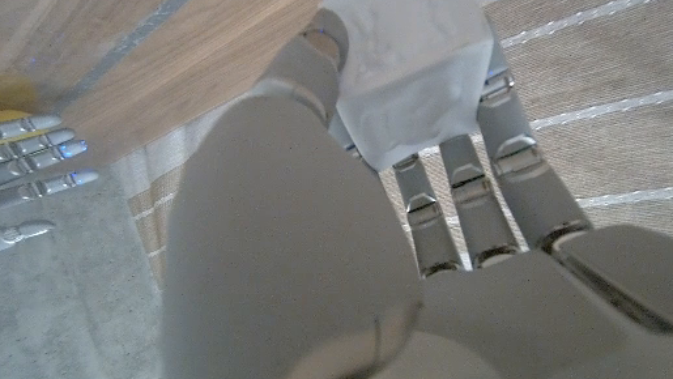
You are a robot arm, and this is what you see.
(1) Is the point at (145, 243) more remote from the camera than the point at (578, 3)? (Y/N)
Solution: Y
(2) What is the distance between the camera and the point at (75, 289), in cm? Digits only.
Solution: 74.9
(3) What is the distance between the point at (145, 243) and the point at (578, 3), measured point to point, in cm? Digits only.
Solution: 100.6
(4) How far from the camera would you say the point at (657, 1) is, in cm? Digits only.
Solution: 30.0
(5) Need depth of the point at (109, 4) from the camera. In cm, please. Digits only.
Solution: 28.6
